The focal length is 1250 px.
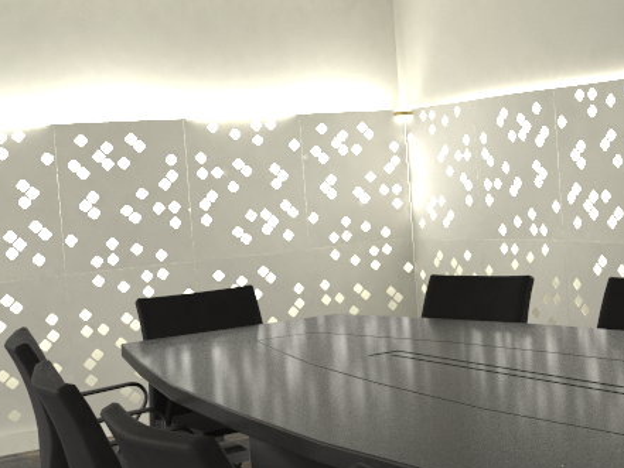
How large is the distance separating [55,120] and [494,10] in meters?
2.03

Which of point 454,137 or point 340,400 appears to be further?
point 454,137

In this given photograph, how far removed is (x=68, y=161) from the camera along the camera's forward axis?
18.1 feet

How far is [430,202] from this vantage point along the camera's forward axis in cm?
616

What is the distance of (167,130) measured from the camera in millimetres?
5715

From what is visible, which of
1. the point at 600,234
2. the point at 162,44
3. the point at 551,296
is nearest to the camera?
the point at 600,234

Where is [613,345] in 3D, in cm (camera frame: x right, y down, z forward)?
(72, 27, 296)

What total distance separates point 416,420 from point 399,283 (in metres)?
4.05

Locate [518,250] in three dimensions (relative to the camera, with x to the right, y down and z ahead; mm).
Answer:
(932, 77, 5614)

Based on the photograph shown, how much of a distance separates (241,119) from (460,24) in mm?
1136

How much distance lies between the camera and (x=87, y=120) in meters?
5.70

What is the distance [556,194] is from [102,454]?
10.8 feet

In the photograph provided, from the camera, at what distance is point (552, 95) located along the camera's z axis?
5275mm

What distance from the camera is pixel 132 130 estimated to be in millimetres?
5625

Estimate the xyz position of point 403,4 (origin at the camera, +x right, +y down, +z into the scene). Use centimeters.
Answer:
(47, -117, 636)

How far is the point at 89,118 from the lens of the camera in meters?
5.70

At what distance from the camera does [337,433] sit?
2232 mm

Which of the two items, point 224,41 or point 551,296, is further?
point 224,41

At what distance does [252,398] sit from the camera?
2664 millimetres

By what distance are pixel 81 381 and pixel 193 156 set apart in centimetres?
112

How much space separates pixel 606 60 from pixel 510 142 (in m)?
0.66

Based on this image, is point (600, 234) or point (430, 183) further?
point (430, 183)

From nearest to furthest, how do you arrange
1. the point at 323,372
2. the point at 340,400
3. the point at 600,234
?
the point at 340,400 < the point at 323,372 < the point at 600,234
